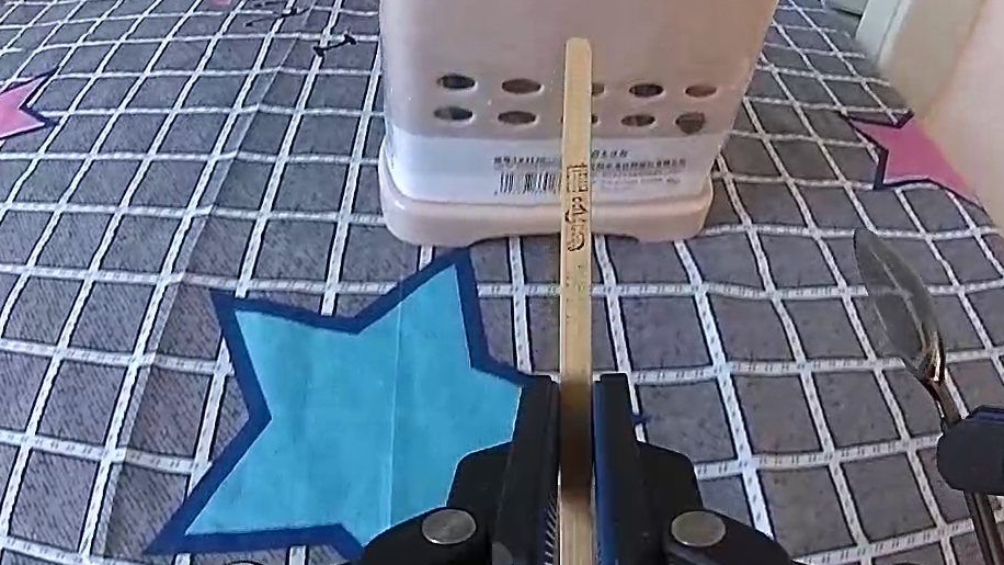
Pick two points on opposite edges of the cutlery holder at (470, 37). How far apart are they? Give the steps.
Real span ≈ 14.5 cm
Edge pixels: (382, 77), (750, 75)
Span in pixels = √((750 − 382)² + (77 − 75)²) = 368 px
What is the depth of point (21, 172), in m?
0.277
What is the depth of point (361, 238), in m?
0.288
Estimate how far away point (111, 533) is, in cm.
16.8
